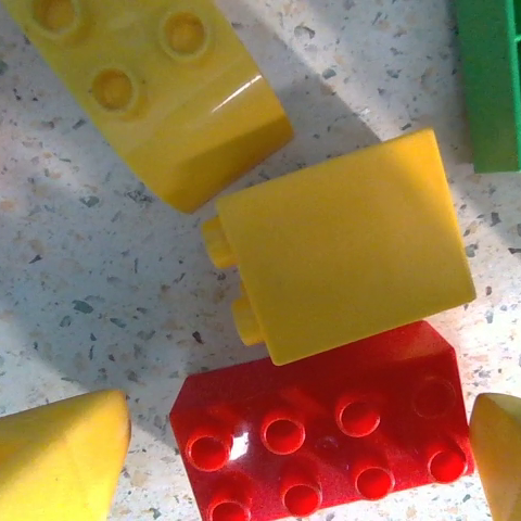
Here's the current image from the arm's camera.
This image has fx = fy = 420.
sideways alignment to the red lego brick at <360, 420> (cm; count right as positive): 1.3
